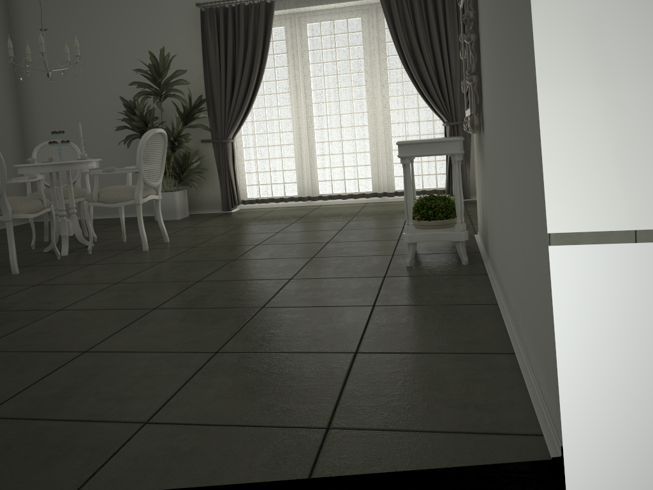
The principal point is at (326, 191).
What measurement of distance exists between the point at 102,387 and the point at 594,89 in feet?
12.6

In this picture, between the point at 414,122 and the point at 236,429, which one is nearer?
the point at 236,429

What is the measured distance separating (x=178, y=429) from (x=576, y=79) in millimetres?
3769

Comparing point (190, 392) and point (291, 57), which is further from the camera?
point (291, 57)

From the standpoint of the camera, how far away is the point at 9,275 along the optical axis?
14.1 feet

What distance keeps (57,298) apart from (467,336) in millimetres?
2517

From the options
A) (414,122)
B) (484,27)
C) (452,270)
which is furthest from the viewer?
(414,122)

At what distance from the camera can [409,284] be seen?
317 centimetres

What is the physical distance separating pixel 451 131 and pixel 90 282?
166 inches

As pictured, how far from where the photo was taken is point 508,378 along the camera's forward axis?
74.7 inches

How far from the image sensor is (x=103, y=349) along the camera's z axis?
2.47 metres

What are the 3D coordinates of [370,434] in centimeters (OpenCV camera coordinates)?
(12, 69, 161)

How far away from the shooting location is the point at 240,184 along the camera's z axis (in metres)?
7.35

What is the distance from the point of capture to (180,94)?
7.40 m

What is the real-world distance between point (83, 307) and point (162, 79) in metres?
4.07

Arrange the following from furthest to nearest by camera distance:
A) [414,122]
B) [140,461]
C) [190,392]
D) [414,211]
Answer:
1. [414,122]
2. [414,211]
3. [190,392]
4. [140,461]

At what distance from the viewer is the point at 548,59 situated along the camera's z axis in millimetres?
4252

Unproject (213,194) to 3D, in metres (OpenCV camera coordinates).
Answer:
(-1.49, 0.04, 7.45)

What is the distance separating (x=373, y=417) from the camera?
1701 mm

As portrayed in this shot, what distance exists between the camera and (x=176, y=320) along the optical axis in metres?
2.82

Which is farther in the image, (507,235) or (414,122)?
(414,122)

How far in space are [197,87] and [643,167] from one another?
5261 mm

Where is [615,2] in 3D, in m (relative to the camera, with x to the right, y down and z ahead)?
(2.11, -1.38, 4.12)
